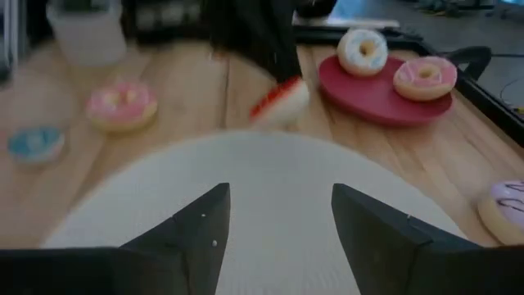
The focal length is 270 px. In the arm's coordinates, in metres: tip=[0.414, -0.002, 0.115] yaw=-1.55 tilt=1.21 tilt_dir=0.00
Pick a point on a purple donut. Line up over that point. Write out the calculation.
Purple donut: at (508, 189)
Where the gripper would land: below the image
Offset right in the image ≈ 0.229 m
Offset up in the image ≈ 0.095 m
Image right, in the arm's axes = (cos(yaw), sin(yaw)) = (cos(-1.55), sin(-1.55)) = (0.021, -1.000)
Image up, in the arm's axes = (-sin(yaw), cos(yaw)) = (1.000, 0.021)
Move = offset right · image right + offset up · image up = 0.229 · (0.021, -1.000) + 0.095 · (1.000, 0.021) = (0.100, -0.227) m
Goal = tip + move = (0.414, -0.002) + (0.100, -0.227) = (0.514, -0.229) m
Distance to move = √(0.100² + (-0.227)²) = 0.248 m
Already lined up (within 0.02 m)? 0.248 ≥ 0.02, so no
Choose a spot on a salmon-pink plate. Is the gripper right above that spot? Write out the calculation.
Salmon-pink plate: at (366, 97)
Where the gripper would land: below the image
Offset right in the image ≈ 0.154 m
Offset up in the image ≈ 0.287 m
Image right, in the arm's axes = (cos(yaw), sin(yaw)) = (cos(-1.55), sin(-1.55)) = (0.021, -1.000)
Image up, in the arm's axes = (-sin(yaw), cos(yaw)) = (1.000, 0.021)
Move = offset right · image right + offset up · image up = 0.154 · (0.021, -1.000) + 0.287 · (1.000, 0.021) = (0.290, -0.148) m
Goal = tip + move = (0.414, -0.002) + (0.290, -0.148) = (0.704, -0.150) m
Distance to move = √(0.290² + (-0.148)²) = 0.326 m
Lined up (within 0.02 m)? 0.326 ≥ 0.02, so no
